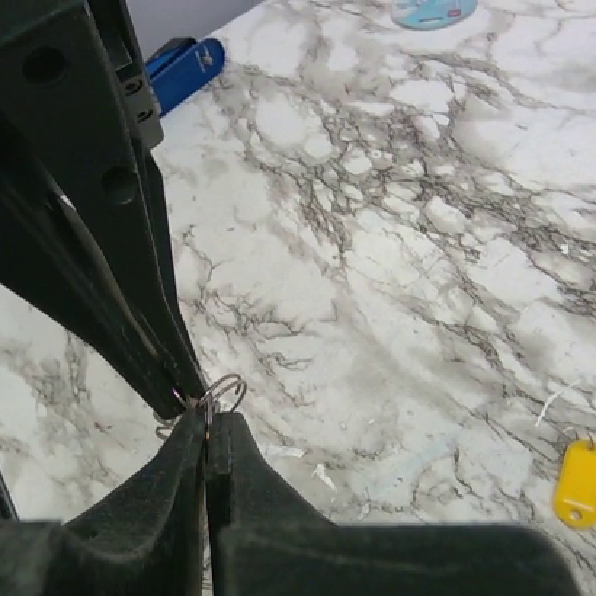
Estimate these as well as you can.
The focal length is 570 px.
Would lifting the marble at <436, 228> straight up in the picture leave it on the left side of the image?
No
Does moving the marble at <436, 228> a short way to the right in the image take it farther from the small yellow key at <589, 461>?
No
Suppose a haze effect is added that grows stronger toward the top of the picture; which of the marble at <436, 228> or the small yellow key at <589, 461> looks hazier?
The marble
